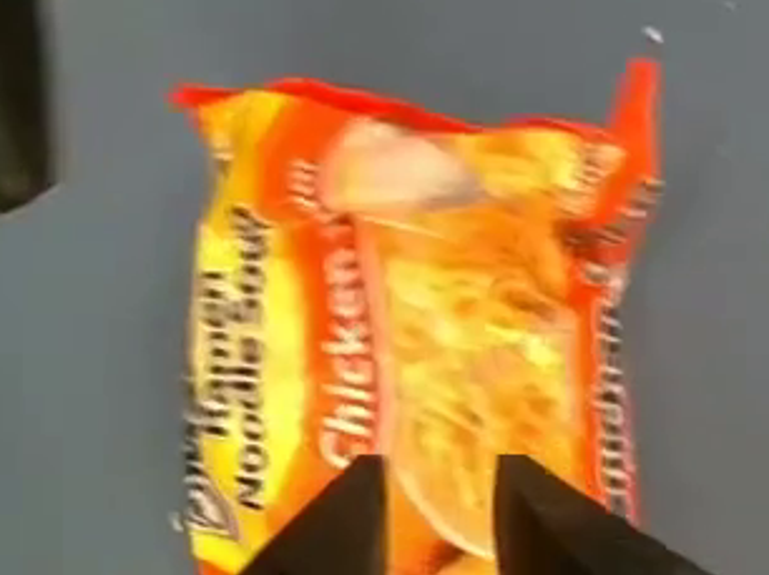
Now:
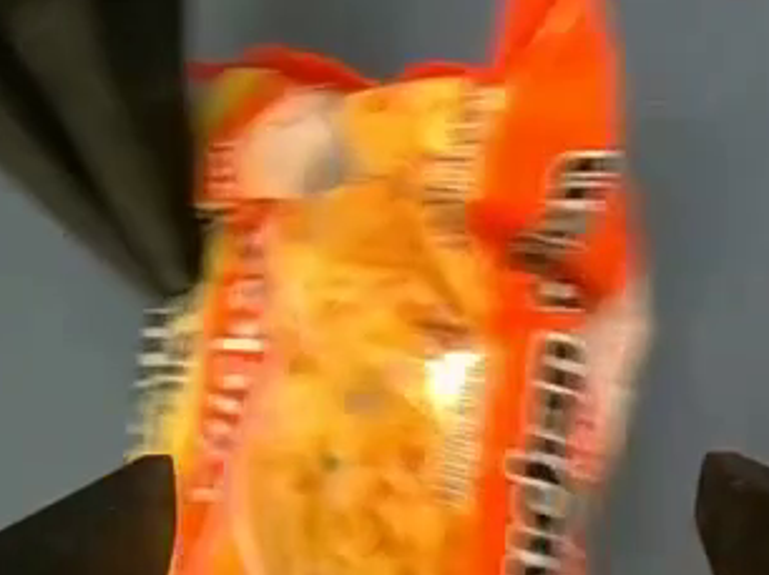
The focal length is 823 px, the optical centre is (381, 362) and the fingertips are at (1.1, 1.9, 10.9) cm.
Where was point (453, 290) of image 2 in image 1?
[545, 279]
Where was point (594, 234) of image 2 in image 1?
[632, 232]
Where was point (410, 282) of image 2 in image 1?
[514, 277]
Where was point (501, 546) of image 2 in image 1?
[595, 451]
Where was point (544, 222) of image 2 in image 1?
[607, 227]
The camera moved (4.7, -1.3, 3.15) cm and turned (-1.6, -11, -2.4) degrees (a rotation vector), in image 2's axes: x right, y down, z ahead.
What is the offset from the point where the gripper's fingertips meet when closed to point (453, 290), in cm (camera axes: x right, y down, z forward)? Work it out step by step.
In image 1: (545, 279)
Lens distortion: small
Corrected for the turn = (545, 279) rotated by (1.6, 11, 2.4) degrees = (723, 261)
Shift in x = 723 - 453 = 270 px
Pixels from centre = 723 - 381 = 342 px
Depth = (focal length * move right - pixels from centre * move ahead) / shift = (823 * 4.7 - 342 * 3.15) / 270 = (3868.1 - 1077.3) / 270 = 2790.8 / 270 = 10.3 cm
Right of the camera = (x - centre x) * depth / focal length = (453 - 381) * 10.3 / 823 = 0.9 cm
Down from the camera = (y - centre y) * depth / focal length = (290 - 362) * 10.3 / 823 = -0.9 cm
From the fingertips = (right, down, depth) - fingertips = (0.9, -0.9, 10.3) - (1.1, 1.9, 10.9) = (-0.2, -2.8, -0.6) cm
Would the fingertips close on that exact spot? no
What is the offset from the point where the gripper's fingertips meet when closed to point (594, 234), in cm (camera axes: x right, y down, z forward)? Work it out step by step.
In image 1: (632, 232)
Lens distortion: small
Corrected for the turn = (632, 232) rotated by (1.6, 11, 2.4) degrees = (826, 211)
Shift in x = 826 - 594 = 232 px
Pixels from centre = 826 - 381 = 445 px
Depth = (focal length * move right - pixels from centre * move ahead) / shift = (823 * 4.7 - 445 * 3.15) / 232 = (3868.1 - 1401.75) / 232 = 2466.35 / 232 = 10.6 cm
Right of the camera = (x - centre x) * depth / focal length = (594 - 381) * 10.6 / 823 = 2.7 cm
Down from the camera = (y - centre y) * depth / focal length = (234 - 362) * 10.6 / 823 = -1.6 cm
From the fingertips = (right, down, depth) - fingertips = (2.7, -1.6, 10.6) - (1.1, 1.9, 10.9) = (1.6, -3.5, -0.3) cm
Would the fingertips close on that exact spot? no
